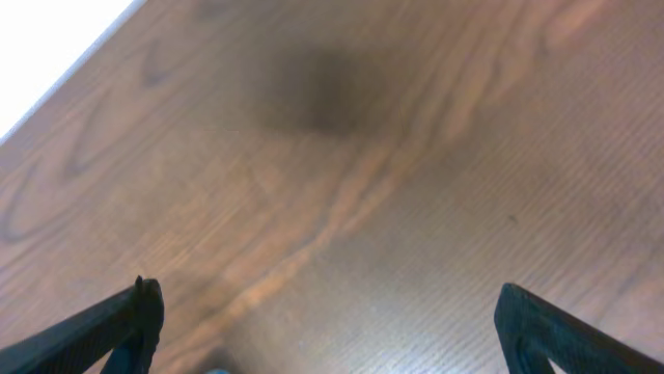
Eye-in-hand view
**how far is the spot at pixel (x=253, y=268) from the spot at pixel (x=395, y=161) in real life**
About 15.5 centimeters.

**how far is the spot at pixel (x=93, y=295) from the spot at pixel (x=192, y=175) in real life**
About 15.8 centimeters.

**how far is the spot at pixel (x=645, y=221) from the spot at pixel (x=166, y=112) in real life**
About 41.4 centimeters.

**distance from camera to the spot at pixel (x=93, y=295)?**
About 33.3 centimeters.

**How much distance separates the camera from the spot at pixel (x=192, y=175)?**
About 32.4 centimeters.

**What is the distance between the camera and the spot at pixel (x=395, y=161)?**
About 28.0 centimeters.

